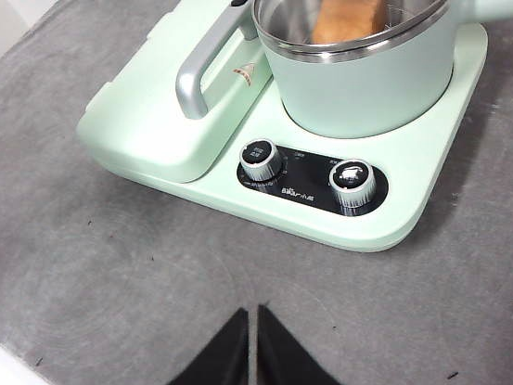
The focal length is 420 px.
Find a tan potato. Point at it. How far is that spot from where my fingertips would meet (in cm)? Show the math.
Where the fingertips would meet: at (253, 321), depth ≈ 12.3 cm
Tan potato: at (342, 19), depth ≈ 31.5 cm
Forward = object depth - fingertip depth = 31.5 - 12.3 = 19.2 cm
Right of the fingertips ≈ 6.8 cm
Down from the fingertips ≈ -18.2 cm
Total distance = sqrt(forward^2 + right^2 + down^2) = sqrt(19.2^2 + 6.8^2 + (-18.2)^2) = 27.3 cm
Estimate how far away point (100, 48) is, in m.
0.70
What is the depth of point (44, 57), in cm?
75.1
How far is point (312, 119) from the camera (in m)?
0.36
